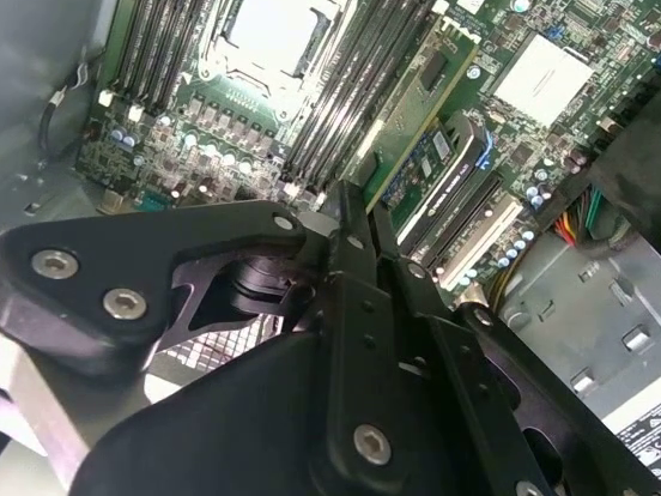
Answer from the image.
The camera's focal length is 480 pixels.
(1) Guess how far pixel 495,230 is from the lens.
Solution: 33.9 centimetres.
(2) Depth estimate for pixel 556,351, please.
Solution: 29.6 centimetres.
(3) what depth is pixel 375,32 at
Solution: 28.3 centimetres.
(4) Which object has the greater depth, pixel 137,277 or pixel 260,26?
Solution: Pixel 260,26.
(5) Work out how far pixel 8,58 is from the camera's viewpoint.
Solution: 20.3 centimetres.
